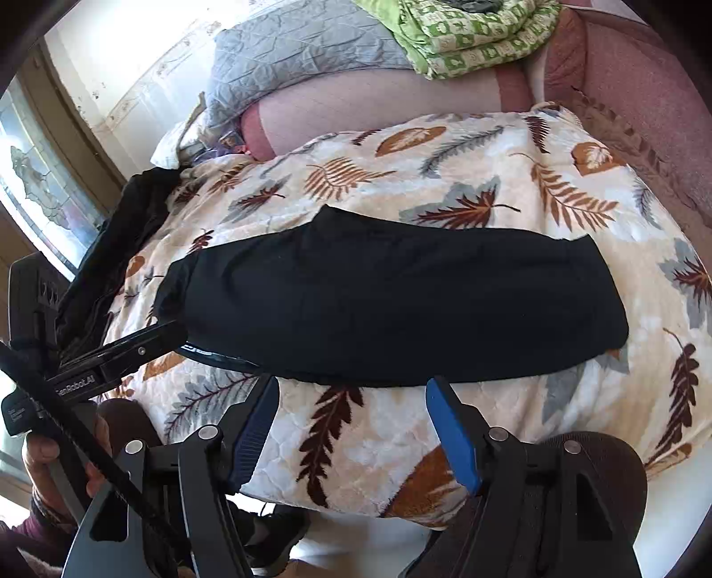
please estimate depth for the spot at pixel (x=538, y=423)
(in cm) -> 16 cm
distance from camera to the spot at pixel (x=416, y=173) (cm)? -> 38 cm
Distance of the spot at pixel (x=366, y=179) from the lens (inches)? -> 16 in
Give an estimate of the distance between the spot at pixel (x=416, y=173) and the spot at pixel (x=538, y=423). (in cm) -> 37 cm
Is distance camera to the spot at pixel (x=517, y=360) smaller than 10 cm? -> no
